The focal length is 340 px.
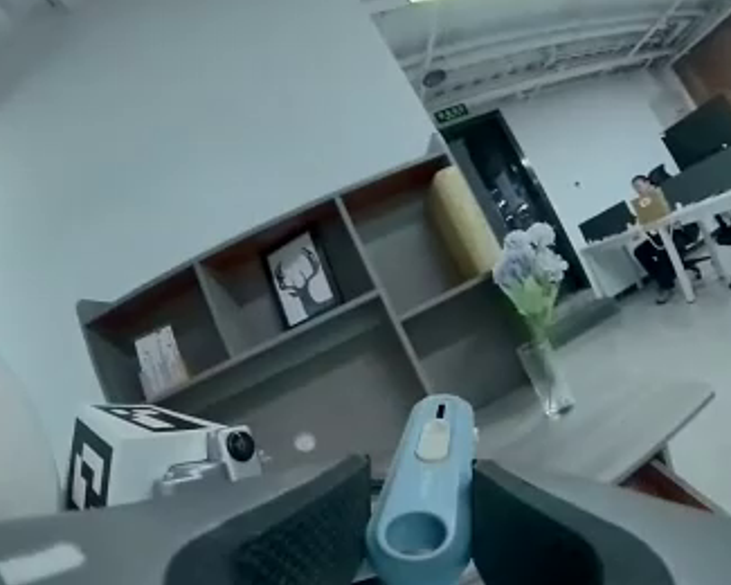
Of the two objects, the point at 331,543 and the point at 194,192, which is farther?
the point at 194,192

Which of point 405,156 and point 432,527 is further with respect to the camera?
point 405,156

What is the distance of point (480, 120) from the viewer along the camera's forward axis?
345.8 centimetres

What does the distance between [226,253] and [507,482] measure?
69.8 cm

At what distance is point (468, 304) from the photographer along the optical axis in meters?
0.764

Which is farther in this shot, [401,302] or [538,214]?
[538,214]

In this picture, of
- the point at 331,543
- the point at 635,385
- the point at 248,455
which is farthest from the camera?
the point at 635,385

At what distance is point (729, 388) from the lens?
0.992m

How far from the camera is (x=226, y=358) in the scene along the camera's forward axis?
76.8cm

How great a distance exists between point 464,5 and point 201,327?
277.9 cm

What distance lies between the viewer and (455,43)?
2.415 meters

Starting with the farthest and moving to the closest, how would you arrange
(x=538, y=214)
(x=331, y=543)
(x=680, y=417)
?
(x=538, y=214) > (x=680, y=417) > (x=331, y=543)

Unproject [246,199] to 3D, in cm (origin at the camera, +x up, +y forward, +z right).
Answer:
(22.9, 82.4, -29.8)

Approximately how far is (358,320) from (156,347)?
0.449 meters

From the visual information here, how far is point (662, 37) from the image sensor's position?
2.656m

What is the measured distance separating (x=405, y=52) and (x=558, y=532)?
10.202 feet

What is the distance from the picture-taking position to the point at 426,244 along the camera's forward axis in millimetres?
785

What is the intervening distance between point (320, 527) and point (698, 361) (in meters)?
2.252

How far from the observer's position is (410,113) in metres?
0.824

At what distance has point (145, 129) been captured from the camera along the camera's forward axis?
864 millimetres

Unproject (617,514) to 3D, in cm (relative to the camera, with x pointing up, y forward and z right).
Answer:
(-5.0, 5.5, 5.4)

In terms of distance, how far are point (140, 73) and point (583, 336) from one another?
11.705 ft

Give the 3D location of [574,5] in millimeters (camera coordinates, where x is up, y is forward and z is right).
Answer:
(2618, 2136, 1763)
